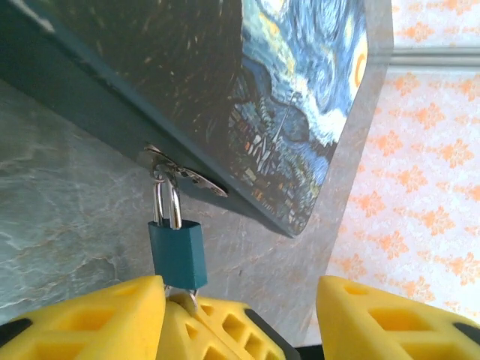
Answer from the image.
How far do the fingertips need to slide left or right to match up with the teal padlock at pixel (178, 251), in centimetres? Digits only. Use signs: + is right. -2.3
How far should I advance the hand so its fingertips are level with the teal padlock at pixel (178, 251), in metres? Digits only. 0.017
